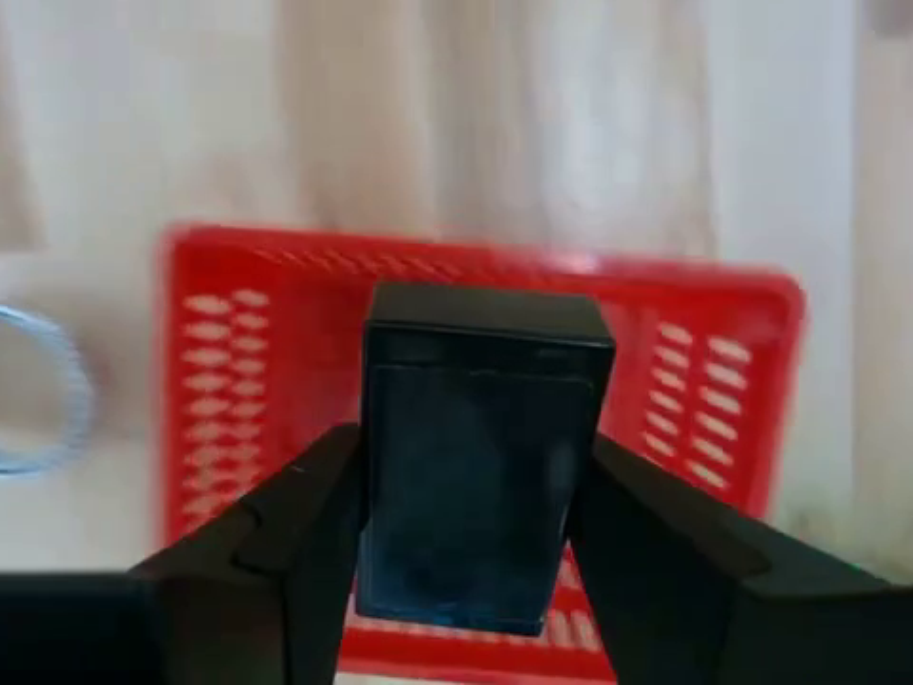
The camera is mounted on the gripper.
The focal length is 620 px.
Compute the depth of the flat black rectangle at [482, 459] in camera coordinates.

9.1 centimetres from the camera.

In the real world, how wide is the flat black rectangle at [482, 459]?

Approximately 3.2 centimetres.

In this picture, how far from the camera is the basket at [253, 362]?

I'd say 19.2 centimetres.

